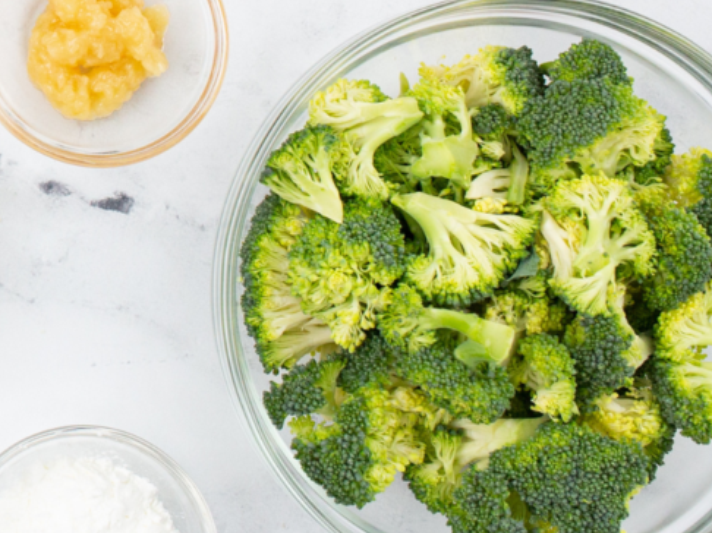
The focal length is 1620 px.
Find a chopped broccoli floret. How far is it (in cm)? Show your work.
Position in the image: (548, 494)
Edge pixels: (450, 522), (648, 464)
Apparent size = sqrt((648 - 450)^2 + (522 - 464)^2) = 206 px
Actual size ≈ 6.1 cm
Distance = focal length * actual size / apparent size = 1620 * 6.1 / 206 = 48.0 cm
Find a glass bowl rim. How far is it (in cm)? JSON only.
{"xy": [166, 469], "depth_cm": 54.7}
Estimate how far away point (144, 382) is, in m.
0.55
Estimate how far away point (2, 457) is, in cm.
54.1
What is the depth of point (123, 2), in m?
0.53
